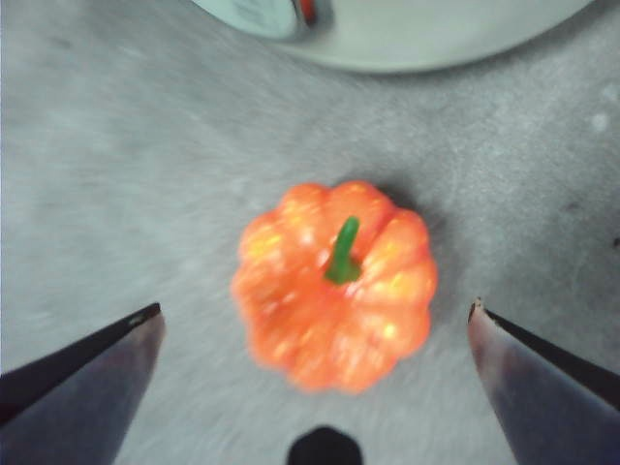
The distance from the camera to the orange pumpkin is sixteen centimetres.
